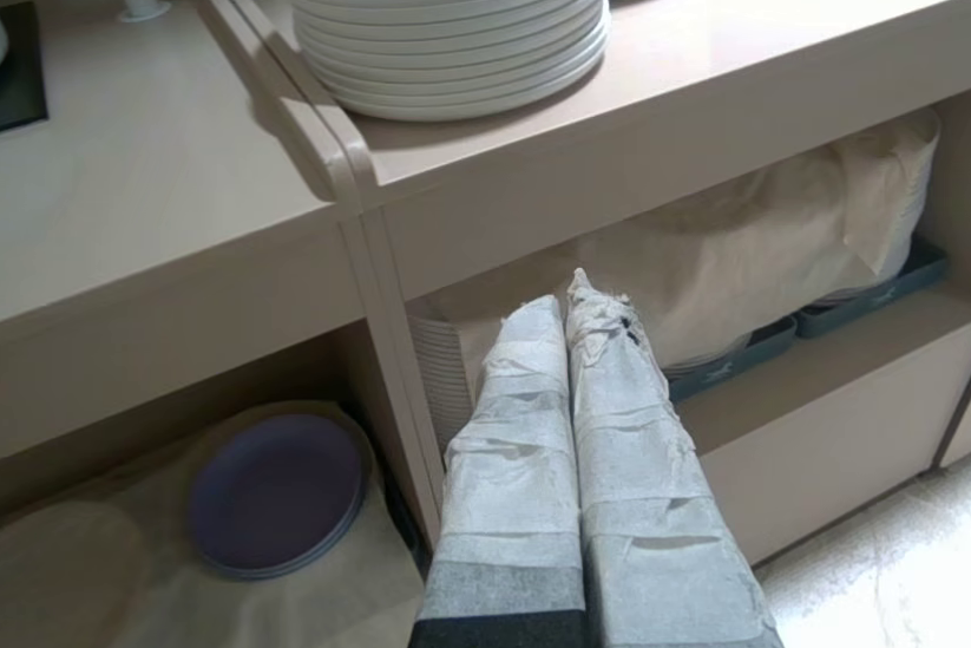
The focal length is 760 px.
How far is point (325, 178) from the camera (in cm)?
47.5
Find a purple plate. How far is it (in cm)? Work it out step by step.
Position in the image: (276, 492)
Edges: (186, 536), (368, 449)
Size in the image = √((368 − 186)² + (536 − 449)²) = 202 px
True size ≈ 20.3 cm
Distance = focal length × true size / size in the image = 760 × 20.3 / 202 = 76.4 cm
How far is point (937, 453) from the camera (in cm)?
117.6
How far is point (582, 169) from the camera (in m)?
0.549
